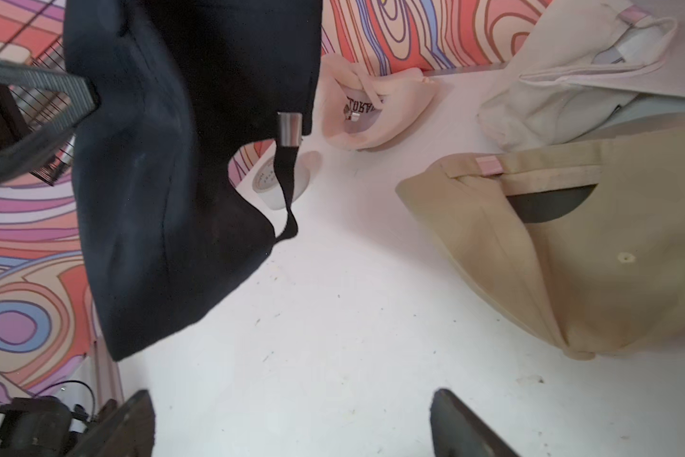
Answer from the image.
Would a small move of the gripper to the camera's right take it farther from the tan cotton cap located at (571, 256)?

No.

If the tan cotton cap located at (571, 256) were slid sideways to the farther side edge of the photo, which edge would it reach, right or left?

Left.

